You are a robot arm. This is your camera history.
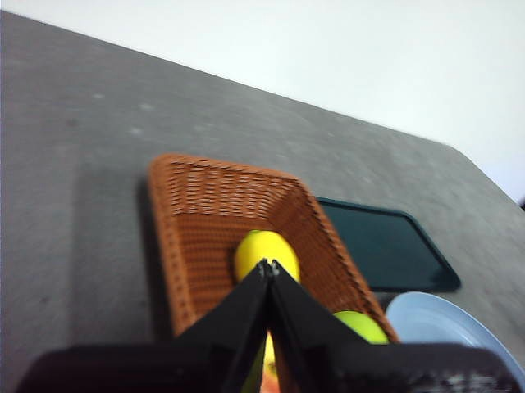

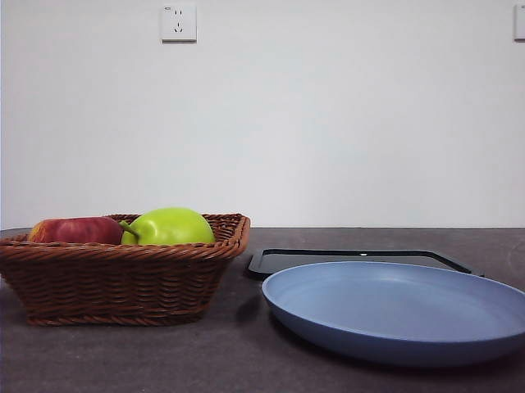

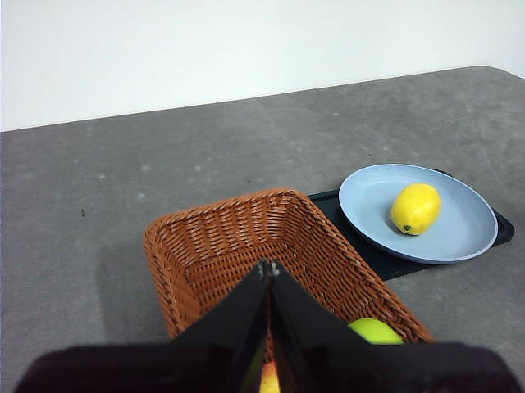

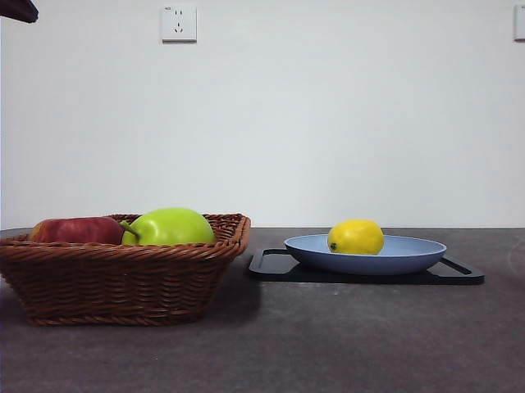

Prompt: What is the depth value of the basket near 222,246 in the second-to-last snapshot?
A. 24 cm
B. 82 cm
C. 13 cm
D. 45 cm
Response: D.

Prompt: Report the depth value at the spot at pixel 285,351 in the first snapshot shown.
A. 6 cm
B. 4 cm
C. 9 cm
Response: C.

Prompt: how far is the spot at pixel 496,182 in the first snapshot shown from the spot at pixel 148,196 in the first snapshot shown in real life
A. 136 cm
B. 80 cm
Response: A.

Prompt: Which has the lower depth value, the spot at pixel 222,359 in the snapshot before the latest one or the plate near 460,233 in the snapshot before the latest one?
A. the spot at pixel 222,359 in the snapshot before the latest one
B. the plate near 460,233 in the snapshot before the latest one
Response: A.

